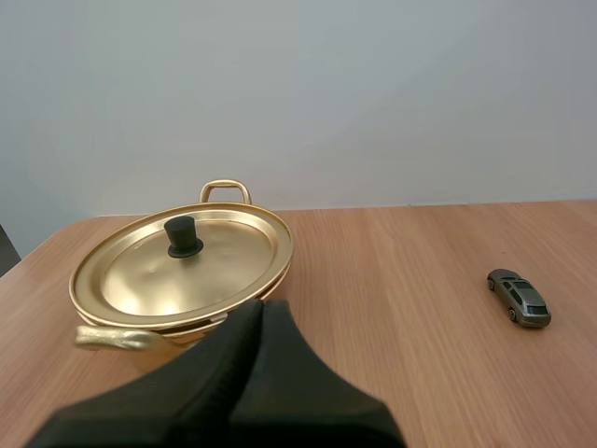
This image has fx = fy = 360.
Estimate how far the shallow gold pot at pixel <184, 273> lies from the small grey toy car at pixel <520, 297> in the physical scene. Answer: roughly 26.9 centimeters
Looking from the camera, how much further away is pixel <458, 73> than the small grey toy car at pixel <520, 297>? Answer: roughly 11.3 centimeters
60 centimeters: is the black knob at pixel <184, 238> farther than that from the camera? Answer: no
